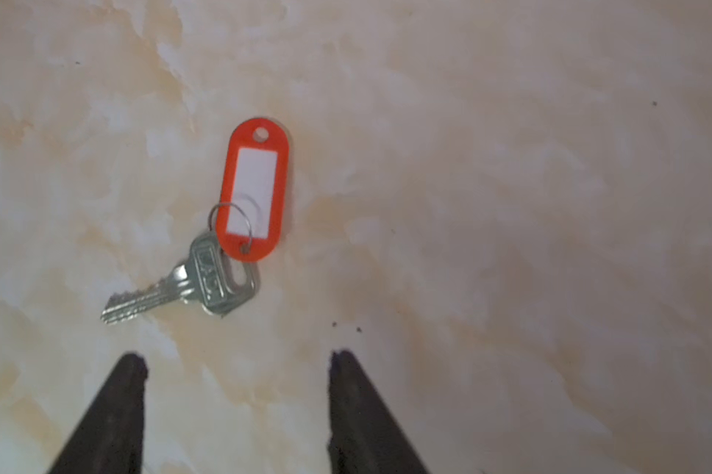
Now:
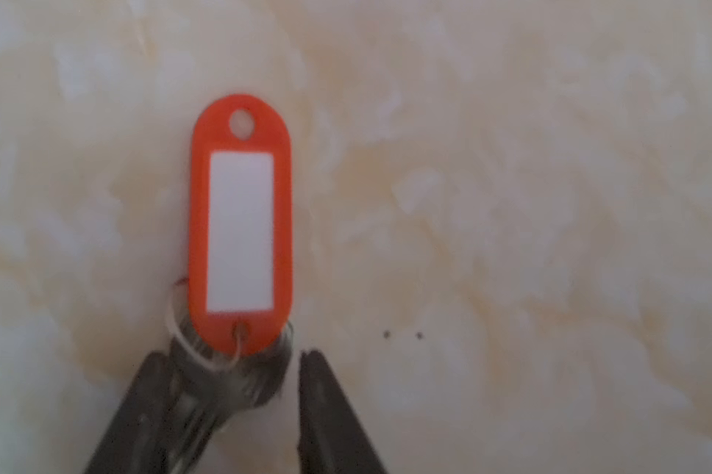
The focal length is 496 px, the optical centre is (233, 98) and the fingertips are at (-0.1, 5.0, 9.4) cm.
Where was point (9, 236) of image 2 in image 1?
[112, 230]
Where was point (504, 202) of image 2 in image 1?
[431, 244]
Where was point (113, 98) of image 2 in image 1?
[173, 158]
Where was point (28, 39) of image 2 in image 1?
[134, 125]
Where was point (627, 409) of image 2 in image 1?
[540, 422]
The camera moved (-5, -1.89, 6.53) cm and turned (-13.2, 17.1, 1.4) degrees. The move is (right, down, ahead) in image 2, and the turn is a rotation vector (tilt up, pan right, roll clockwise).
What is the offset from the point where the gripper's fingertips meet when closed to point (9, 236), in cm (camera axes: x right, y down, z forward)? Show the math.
Same point in image 1: (112, 230)
Lens distortion: small
Without the rotation = (112, 230) rotated by (13.2, -17.1, -1.4) degrees = (-53, 126)
Parallax in y = 126 - 236 = -110 px
Pixels from centre = 126 - 98 = 28 px
Depth = (focal length * move down - pixels from centre * move ahead) / parallax = (496 * (-1.89) - 28 * 6.53) / (-110) = (-937.44 - 182.84) / (-110) = -1120.28 / (-110) = 10.2 cm
Right of the camera = (x - centre x) * depth / focal length = (9 - 233) * 10.2 / 496 = -4.6 cm
Down from the camera = (y - centre y) * depth / focal length = (236 - 98) * 10.2 / 496 = 2.8 cm
From the fingertips = (right, down, depth) - fingertips = (-4.6, 2.8, 10.2) - (-0.1, 5.0, 9.4) = (-4.5, -2.2, 0.8) cm
Would the fingertips close on that exact spot? no
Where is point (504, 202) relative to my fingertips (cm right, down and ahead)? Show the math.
Same point in image 1: (431, 244)
Lens distortion: small
Without the rotation = (431, 244) rotated by (13.2, -17.1, -1.4) degrees = (271, 117)
Parallax in x = 271 - 504 = -233 px
Pixels from centre = 271 - 233 = 38 px
Depth = (focal length * move right - pixels from centre * move ahead) / parallax = (496 * (-5) - 38 * 6.53) / (-233) = (-2480 - 248.14) / (-233) = -2728.14 / (-233) = 11.7 cm
Right of the camera: about 6.4 cm
Down from the camera: about 2.3 cm
From the fingertips = (right, down, depth) - fingertips = (6.4, 2.3, 11.7) - (-0.1, 5.0, 9.4) = (6.5, -2.7, 2.3) cm
Would the fingertips close on that exact spot? no
